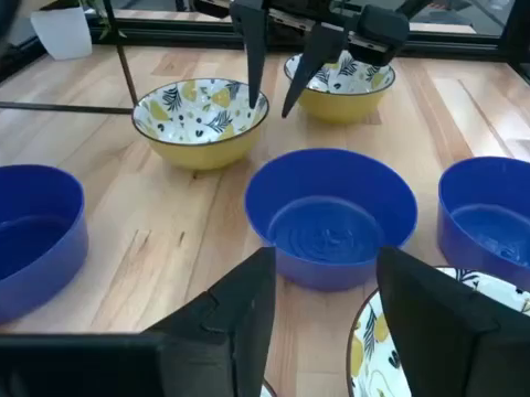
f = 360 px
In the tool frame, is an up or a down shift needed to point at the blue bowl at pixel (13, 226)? down
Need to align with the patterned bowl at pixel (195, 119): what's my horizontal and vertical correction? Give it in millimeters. left by 115 / up by 10
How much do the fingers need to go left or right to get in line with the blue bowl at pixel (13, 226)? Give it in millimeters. left by 232
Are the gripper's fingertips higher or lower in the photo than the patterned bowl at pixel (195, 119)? lower
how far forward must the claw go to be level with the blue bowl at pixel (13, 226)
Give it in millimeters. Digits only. 155
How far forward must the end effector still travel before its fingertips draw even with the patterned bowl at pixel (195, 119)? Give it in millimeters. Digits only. 277
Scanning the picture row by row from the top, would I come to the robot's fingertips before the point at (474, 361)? yes
